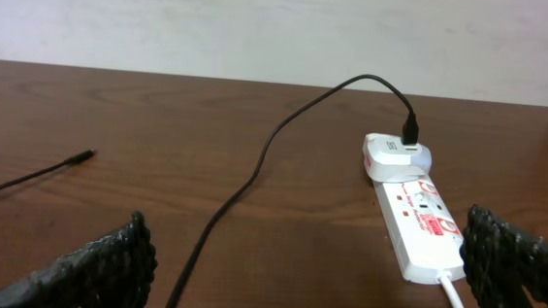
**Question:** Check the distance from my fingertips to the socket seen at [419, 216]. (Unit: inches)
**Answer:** 9.5 in

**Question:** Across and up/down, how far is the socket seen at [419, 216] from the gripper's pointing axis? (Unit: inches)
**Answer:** right 4.4 in; down 5.1 in

